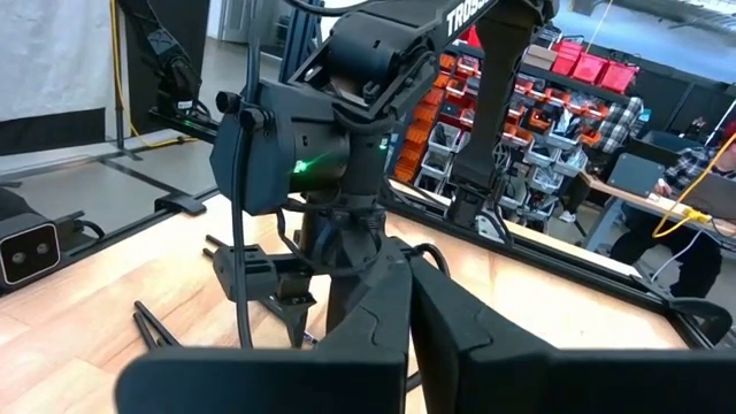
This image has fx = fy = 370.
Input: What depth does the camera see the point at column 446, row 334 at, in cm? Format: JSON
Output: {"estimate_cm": 7}
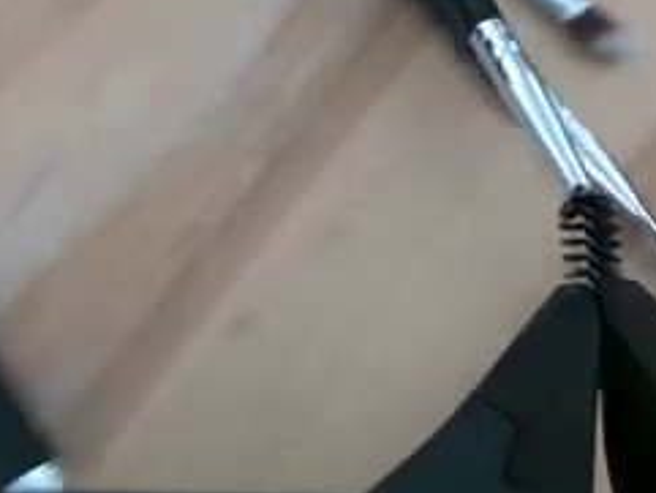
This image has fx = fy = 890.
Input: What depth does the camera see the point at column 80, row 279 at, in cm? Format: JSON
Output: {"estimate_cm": 13}
